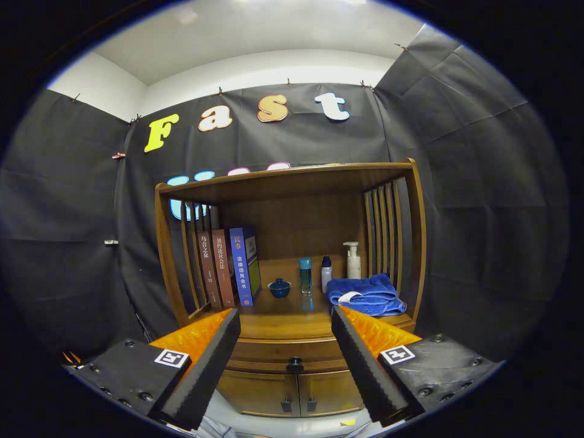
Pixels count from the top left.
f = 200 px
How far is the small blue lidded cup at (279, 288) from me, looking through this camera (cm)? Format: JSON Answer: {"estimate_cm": 57.9}
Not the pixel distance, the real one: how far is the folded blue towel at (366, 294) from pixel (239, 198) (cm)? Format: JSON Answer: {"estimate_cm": 47.6}
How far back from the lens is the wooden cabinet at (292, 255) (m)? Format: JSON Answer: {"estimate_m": 0.702}
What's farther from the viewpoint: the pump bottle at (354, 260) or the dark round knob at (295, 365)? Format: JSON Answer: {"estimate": "pump bottle"}
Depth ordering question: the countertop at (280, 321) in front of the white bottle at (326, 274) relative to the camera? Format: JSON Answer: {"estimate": true}
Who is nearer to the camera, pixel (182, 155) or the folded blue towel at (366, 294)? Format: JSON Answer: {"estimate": "folded blue towel at (366, 294)"}
